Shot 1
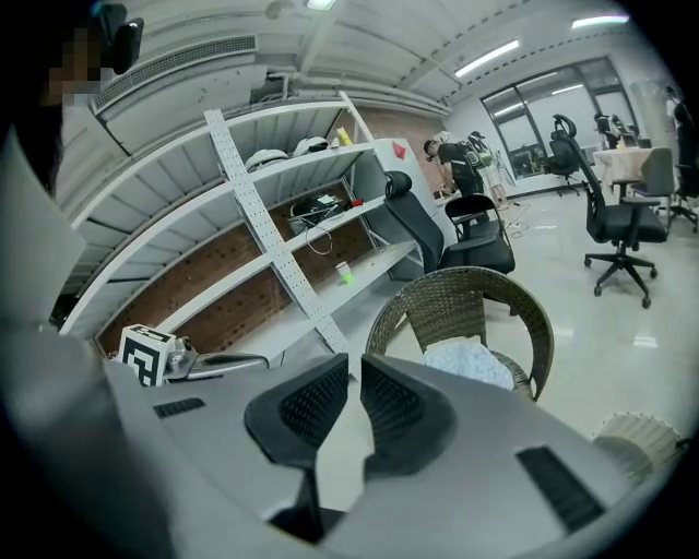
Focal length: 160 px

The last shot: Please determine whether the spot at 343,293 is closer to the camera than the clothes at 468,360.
No.

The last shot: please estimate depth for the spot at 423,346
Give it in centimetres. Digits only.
58.2

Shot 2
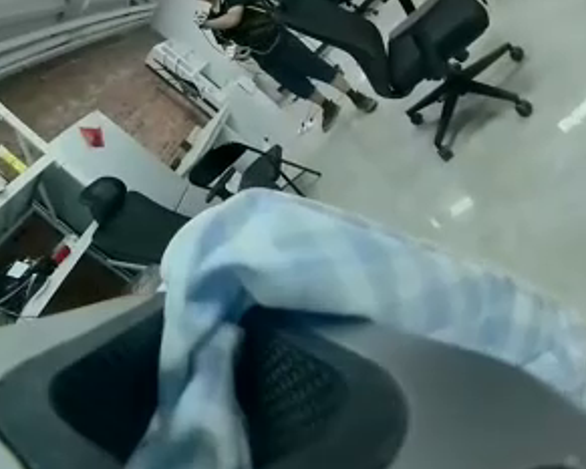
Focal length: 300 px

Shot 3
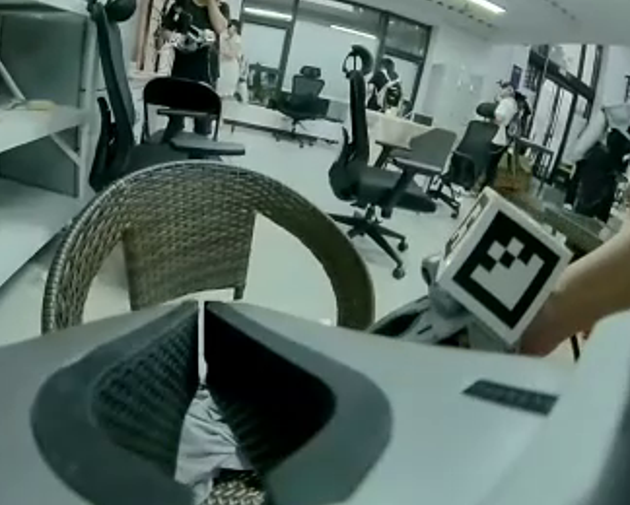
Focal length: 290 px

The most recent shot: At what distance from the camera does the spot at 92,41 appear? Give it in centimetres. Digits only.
70.6

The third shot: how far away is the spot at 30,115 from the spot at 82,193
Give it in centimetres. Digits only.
50.8

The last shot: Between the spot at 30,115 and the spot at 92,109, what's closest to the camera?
spot at 30,115

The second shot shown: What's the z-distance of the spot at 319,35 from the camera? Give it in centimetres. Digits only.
100.4

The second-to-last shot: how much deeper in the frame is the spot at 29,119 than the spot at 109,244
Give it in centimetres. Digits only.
59.6

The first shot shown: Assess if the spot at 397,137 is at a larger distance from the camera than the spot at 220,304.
Yes.

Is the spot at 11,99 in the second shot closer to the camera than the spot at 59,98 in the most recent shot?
No.

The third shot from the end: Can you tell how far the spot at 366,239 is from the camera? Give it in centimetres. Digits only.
179.6

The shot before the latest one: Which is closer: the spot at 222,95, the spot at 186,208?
spot at 186,208

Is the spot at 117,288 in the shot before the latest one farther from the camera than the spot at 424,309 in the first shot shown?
Yes.

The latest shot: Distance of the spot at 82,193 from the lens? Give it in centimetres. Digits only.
101.6

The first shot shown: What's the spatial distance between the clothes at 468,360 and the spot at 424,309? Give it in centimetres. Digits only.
22.7

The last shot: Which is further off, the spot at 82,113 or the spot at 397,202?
spot at 397,202

